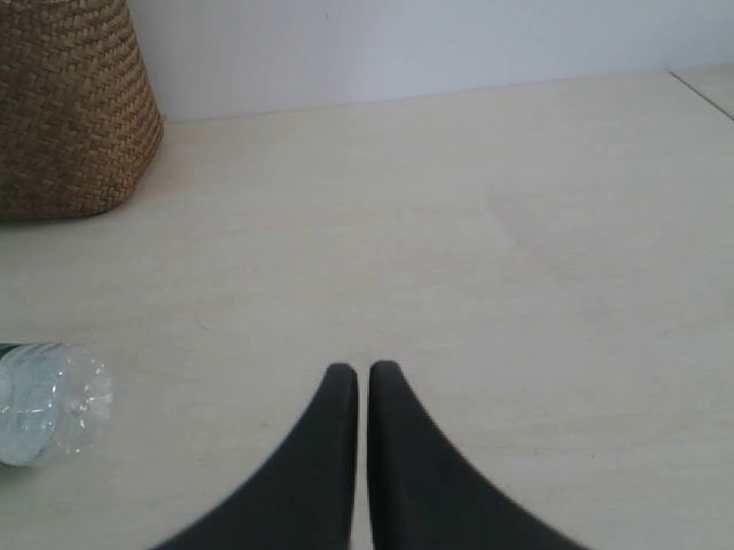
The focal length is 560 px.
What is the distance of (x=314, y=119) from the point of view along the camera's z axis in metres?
0.635

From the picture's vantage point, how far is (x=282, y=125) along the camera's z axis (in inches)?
24.91

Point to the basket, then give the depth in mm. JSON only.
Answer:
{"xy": [68, 115], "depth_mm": 452}

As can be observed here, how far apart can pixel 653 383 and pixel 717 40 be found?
19.71 inches

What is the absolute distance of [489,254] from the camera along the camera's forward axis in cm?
41.1

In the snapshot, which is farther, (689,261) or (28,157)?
(28,157)

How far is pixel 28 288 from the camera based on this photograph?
1.428 feet

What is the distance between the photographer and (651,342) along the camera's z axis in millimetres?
331

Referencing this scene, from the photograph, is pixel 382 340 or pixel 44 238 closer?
pixel 382 340

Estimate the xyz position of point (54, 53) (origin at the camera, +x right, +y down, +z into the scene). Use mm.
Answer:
(-230, -148, 423)

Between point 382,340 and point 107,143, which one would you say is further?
point 107,143

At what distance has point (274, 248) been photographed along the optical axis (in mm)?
445

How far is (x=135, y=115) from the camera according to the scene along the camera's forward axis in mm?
513

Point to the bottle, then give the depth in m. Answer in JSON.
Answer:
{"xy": [52, 401], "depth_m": 0.289}

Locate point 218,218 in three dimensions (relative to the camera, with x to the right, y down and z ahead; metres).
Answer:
(-0.127, -0.029, 0.489)

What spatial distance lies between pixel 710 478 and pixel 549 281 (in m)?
0.150

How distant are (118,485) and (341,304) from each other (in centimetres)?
16.6

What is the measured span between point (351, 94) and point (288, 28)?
0.326 ft

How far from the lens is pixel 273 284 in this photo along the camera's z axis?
0.409 meters
